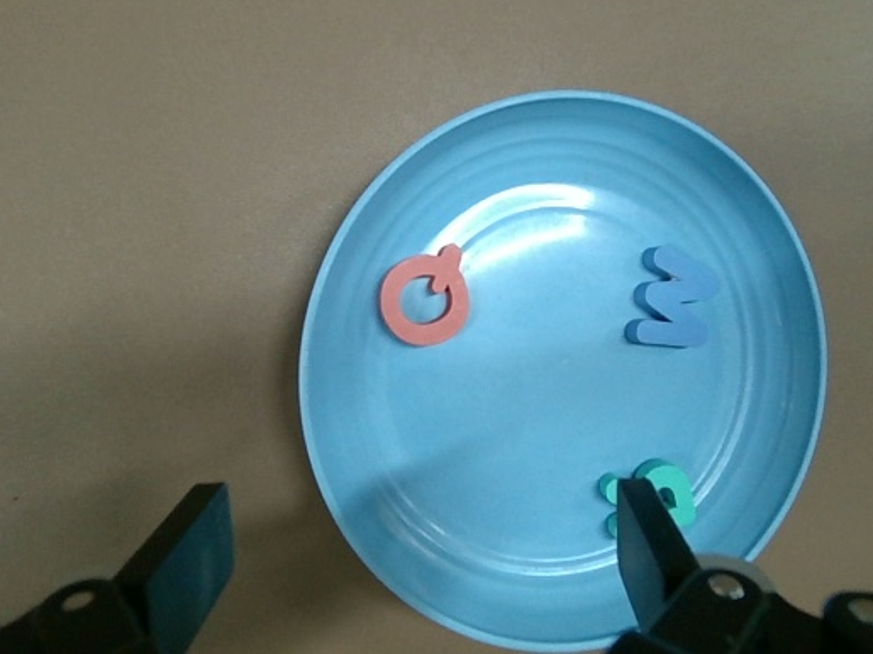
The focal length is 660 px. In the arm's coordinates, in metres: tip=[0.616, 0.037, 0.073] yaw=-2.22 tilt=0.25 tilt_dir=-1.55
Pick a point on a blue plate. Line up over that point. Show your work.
Blue plate: at (461, 451)
Going straight down, the gripper lands at: (396, 425)
Error right in the picture ≈ 0.024 m
Error up in the picture ≈ -0.012 m
Picture right, in the arm's axes = (cos(yaw), sin(yaw)) = (cos(-2.22), sin(-2.22)) = (-0.605, -0.797)
Picture up, in the arm's axes = (-sin(yaw), cos(yaw)) = (0.797, -0.605)
Move = error right × picture right + error up × picture up = 0.024 × (-0.605, -0.797) + (-0.012) × (0.797, -0.605) = (-0.024, -0.012) m
Target = tip + move = (0.616, 0.037) + (-0.024, -0.012) = (0.592, 0.025) m
Length of the move = √((-0.024)² + (-0.012)²) = 0.027 m
Already lined up (within 0.02 m)? 0.027 ≥ 0.02, so no
